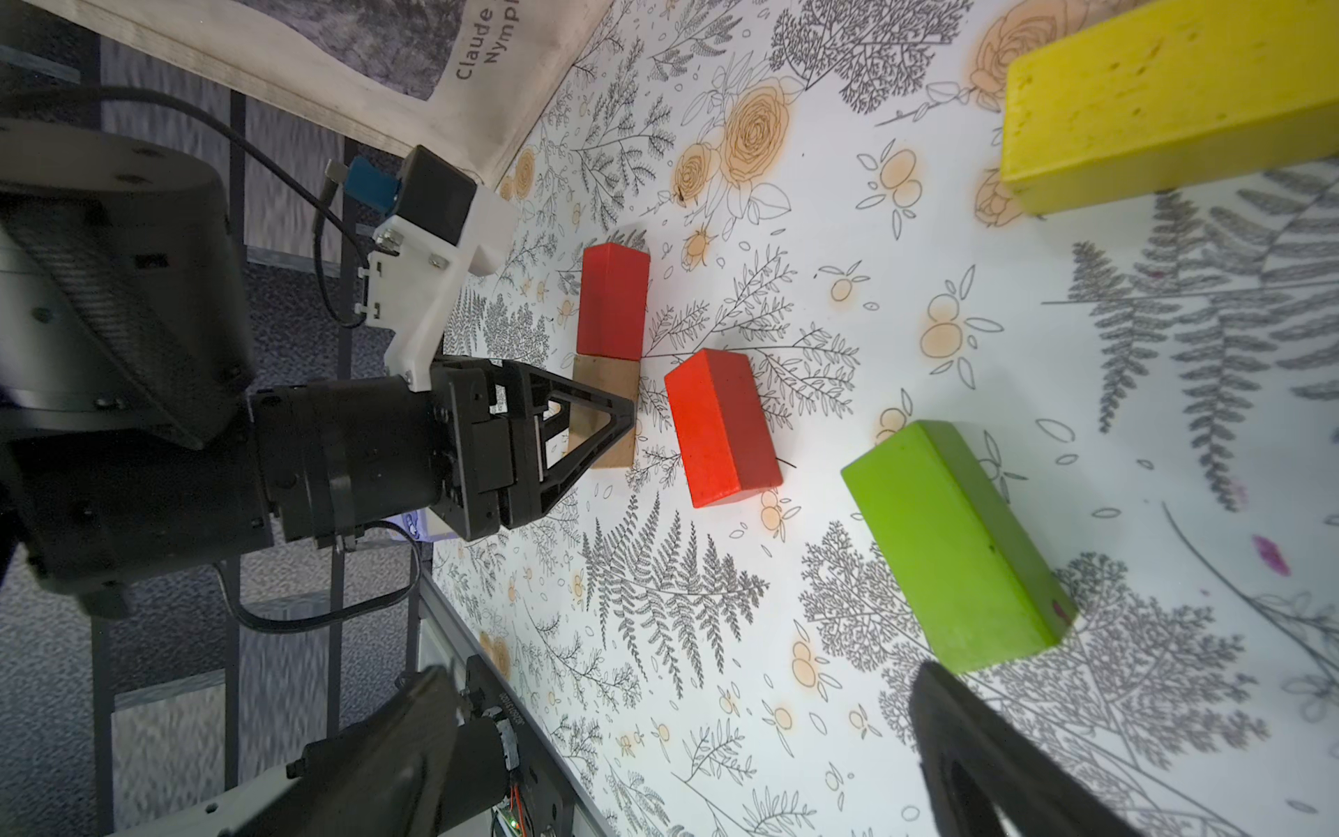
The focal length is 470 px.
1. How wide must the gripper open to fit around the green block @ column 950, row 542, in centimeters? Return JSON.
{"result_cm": 3.9}
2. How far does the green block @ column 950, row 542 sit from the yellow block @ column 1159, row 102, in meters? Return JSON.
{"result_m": 0.104}
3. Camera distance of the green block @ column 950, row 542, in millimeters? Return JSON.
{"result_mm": 129}
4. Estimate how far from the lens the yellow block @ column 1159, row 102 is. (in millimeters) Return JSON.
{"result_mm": 101}
